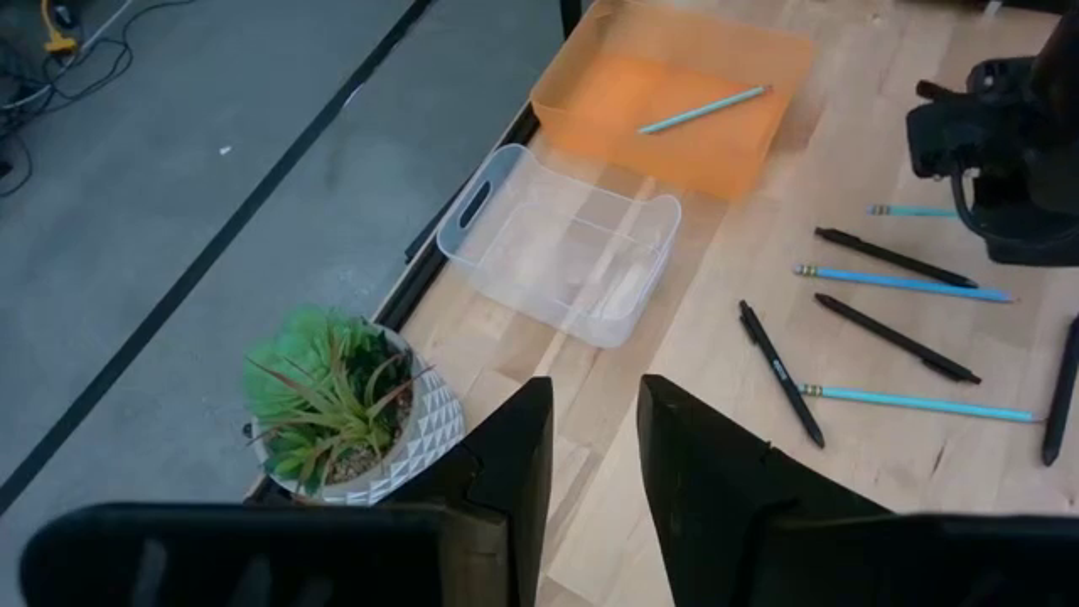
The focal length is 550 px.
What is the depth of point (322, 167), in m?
1.83
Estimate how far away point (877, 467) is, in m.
0.44
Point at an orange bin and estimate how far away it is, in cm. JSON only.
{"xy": [653, 59], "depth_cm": 67.8}
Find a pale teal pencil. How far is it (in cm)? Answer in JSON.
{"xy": [815, 390], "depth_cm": 47.1}
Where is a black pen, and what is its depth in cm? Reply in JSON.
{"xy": [751, 321], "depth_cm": 50.2}
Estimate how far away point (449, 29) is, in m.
2.05
